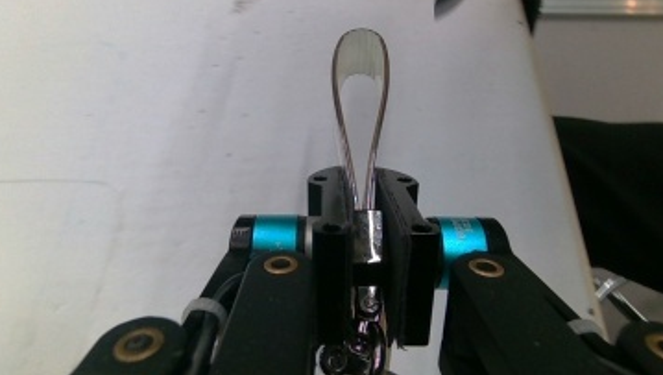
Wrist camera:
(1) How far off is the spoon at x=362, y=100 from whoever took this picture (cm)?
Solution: Around 27.0 centimeters.
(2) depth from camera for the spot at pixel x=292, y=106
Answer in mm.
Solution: About 274 millimeters from the camera.
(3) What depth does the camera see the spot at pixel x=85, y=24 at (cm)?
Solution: 33.6 centimeters, roughly.
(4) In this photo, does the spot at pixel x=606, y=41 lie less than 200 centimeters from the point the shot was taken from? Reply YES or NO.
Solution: YES
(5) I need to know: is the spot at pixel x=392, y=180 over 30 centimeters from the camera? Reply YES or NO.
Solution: NO
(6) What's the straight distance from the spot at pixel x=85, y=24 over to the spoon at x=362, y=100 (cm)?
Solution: approx 25.6 centimeters
